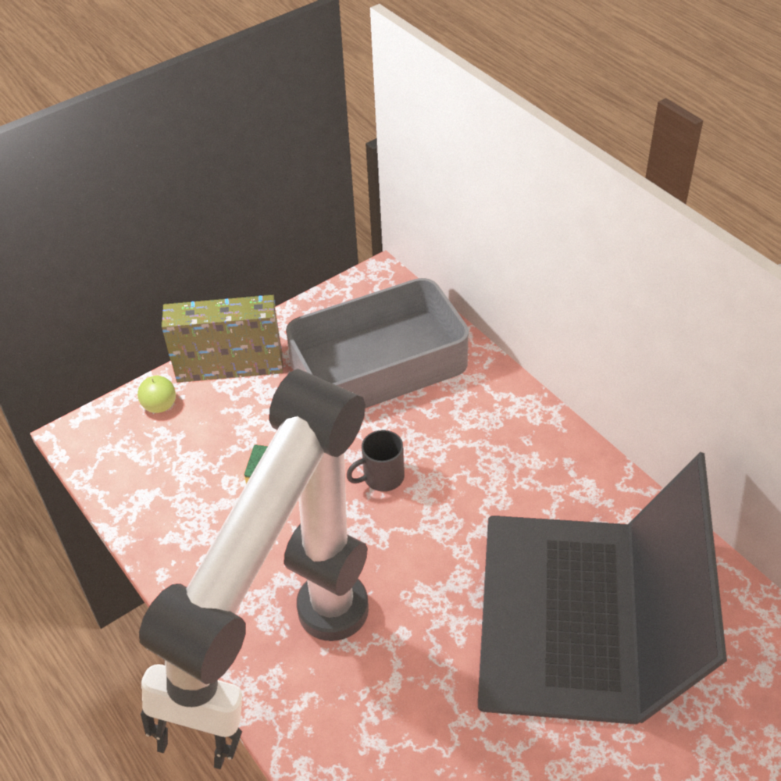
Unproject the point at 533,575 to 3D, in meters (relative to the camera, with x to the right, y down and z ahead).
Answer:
(0.232, 0.300, 1.793)

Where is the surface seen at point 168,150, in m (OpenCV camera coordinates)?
(-0.409, -0.442, 2.039)

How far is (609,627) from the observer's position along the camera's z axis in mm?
1725

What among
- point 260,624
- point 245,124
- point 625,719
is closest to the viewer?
point 625,719

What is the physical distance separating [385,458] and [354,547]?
37.4cm

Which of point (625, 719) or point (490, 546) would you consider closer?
point (625, 719)

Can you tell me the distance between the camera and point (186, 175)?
209.9cm

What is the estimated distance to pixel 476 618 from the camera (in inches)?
69.24

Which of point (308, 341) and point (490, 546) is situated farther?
point (308, 341)

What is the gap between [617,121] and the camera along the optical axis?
13.698 feet

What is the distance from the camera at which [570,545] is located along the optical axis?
1829 mm

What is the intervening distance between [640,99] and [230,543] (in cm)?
340.3

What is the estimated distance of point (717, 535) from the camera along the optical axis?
6.063 feet

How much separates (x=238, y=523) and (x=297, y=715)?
1.466 feet

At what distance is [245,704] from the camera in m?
1.674

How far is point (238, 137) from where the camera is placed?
2.122 meters

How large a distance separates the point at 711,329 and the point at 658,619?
17.28 inches

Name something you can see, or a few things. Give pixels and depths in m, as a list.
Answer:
- laptop (602, 609): 1.746 m
- bin (383, 341): 2.175 m
